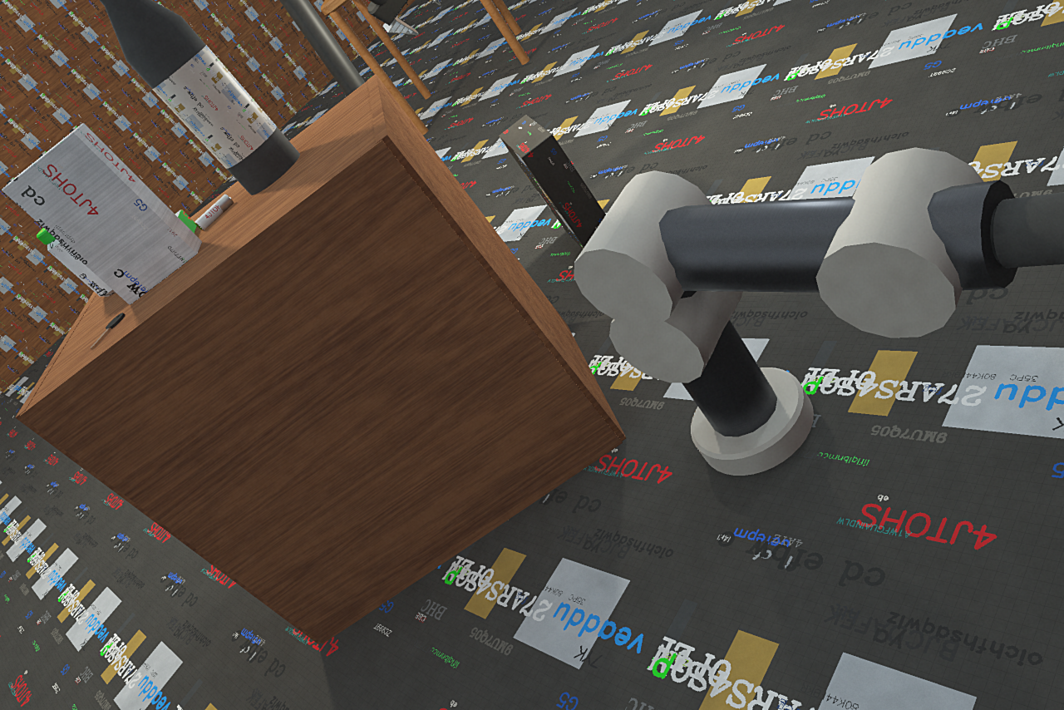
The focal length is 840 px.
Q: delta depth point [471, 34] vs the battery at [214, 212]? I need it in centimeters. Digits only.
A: 227.0
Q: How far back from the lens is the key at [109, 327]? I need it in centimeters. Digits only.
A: 90.5
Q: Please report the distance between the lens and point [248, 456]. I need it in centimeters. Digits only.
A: 94.0
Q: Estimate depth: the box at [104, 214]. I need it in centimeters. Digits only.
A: 88.6
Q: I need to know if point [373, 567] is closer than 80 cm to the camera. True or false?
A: False
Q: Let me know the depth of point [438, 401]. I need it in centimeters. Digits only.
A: 95.5
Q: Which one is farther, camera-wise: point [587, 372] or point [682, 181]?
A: point [587, 372]
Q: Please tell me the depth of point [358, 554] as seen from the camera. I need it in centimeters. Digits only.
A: 103.7
